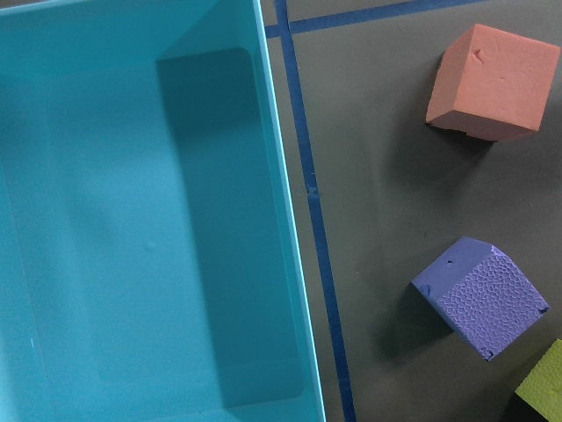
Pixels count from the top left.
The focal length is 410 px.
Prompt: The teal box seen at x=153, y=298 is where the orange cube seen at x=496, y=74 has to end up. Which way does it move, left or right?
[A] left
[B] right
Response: A

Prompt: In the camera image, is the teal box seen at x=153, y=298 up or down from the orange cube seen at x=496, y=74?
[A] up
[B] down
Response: B

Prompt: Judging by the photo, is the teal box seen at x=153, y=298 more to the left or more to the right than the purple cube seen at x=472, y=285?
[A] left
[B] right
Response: A

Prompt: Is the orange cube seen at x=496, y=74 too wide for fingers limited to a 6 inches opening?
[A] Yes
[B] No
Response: B

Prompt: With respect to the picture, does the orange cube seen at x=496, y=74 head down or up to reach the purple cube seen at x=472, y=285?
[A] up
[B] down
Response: B

